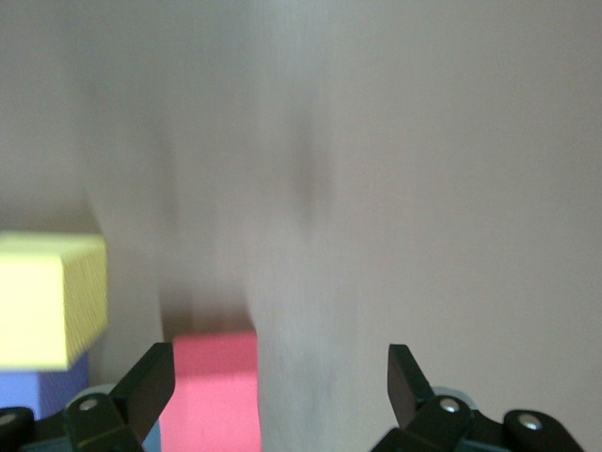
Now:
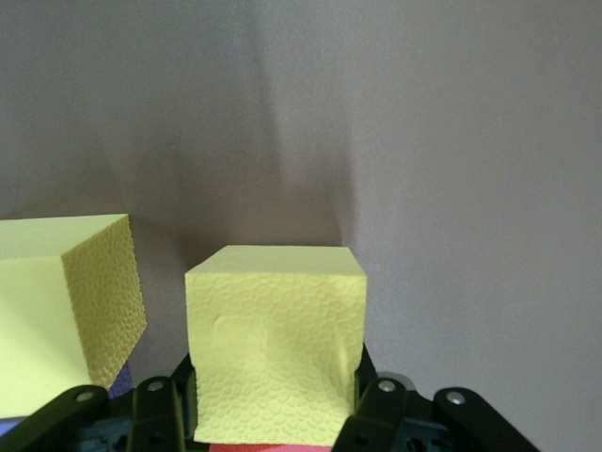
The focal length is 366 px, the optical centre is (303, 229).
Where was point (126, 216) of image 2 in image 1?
[104, 246]
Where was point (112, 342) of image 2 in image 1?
[84, 329]
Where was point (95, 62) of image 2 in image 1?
[100, 144]
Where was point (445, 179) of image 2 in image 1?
[330, 239]
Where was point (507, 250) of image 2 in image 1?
[375, 292]
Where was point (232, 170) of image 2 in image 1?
[184, 221]
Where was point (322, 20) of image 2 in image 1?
[251, 132]
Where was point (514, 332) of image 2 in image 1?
[383, 354]
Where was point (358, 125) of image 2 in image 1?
[272, 198]
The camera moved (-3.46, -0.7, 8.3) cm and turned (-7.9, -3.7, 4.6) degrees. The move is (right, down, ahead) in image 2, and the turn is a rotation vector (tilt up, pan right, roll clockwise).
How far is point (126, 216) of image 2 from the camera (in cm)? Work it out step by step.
In image 1: (104, 246)
Lens distortion: small
With the camera's turn undone = (104, 246) rotated by (7.9, 3.7, -4.6) degrees = (134, 210)
Disparity in x = 134 - 126 = 8 px, too small to triangulate
Depth by eye: about 17.0 cm
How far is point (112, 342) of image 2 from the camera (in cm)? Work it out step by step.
In image 1: (84, 329)
Lens distortion: small
With the camera's turn undone = (84, 329) rotated by (7.9, 3.7, -4.6) degrees = (127, 289)
Disparity in y = 289 - 342 = -53 px
Pixels from centre = 289 - 229 = 60 px
Depth = (focal length * move down - pixels from centre * move ahead) / disparity = (366 * (-0.7) - 60 * 8.3) / (-53) = (-256.2 - 498) / (-53) = -754.2 / (-53) = 14.2 cm
